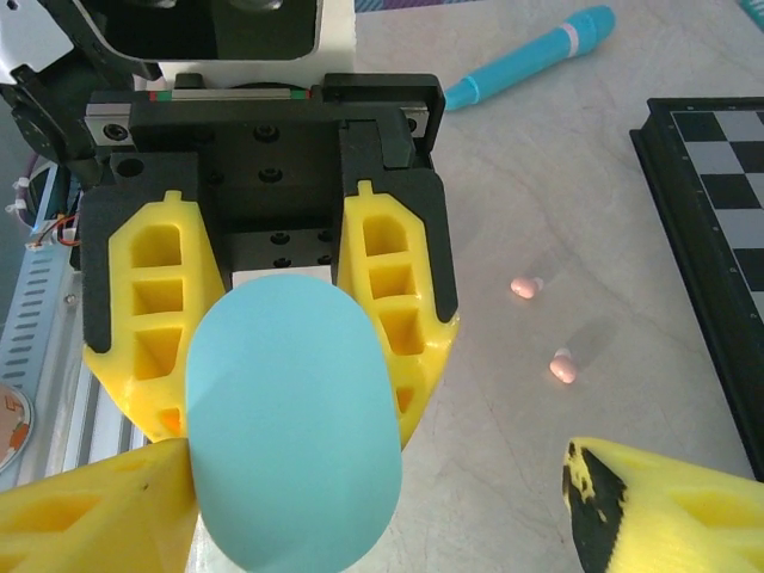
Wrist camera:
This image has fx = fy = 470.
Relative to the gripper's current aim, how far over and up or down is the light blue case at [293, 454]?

left by 1.7cm, then up by 0.7cm

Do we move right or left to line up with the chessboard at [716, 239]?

right

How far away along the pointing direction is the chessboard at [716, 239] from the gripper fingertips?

about 29.0cm

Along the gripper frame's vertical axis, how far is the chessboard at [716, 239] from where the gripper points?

down by 5.9cm

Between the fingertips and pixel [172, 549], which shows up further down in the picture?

pixel [172, 549]

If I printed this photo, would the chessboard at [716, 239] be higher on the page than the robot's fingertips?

yes

